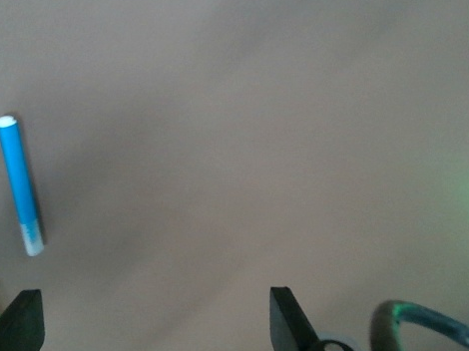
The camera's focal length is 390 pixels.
How far apart sideways are the gripper tips and the blue marker, and in what direction?
A. 13cm right B. 13cm left
B
Tell me how much farther the gripper must advance to line up with the blue marker.
A. 17cm B. 30cm
A
